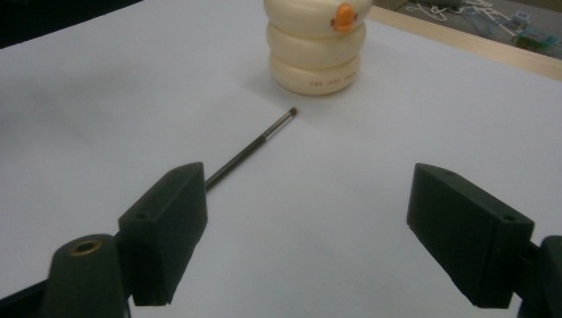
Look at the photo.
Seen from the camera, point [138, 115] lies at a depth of 304 millimeters.
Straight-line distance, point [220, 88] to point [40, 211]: 203 millimeters.
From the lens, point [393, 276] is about 193 millimeters away.
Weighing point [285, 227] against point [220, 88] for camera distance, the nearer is point [285, 227].
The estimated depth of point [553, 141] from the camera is 266 millimeters.
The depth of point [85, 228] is 221 millimeters.
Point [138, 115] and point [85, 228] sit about 130 millimeters from each other.
